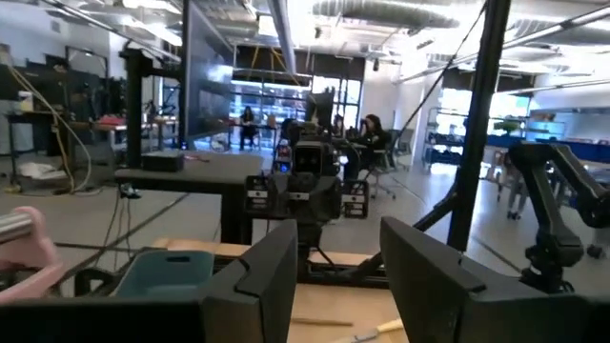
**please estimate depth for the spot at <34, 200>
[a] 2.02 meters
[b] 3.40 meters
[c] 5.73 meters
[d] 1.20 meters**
[b] 3.40 meters

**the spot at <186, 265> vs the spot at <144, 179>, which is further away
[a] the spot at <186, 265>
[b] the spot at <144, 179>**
[b] the spot at <144, 179>

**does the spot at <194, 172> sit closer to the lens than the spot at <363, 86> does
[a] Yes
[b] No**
[a] Yes

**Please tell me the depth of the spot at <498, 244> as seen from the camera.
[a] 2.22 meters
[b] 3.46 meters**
[b] 3.46 meters

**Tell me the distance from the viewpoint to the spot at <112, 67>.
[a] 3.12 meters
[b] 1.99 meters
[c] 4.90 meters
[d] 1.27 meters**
[c] 4.90 meters

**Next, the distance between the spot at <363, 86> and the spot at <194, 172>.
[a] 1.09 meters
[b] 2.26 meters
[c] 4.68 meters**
[c] 4.68 meters

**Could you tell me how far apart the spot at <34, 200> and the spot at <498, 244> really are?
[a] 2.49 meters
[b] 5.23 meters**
[b] 5.23 meters

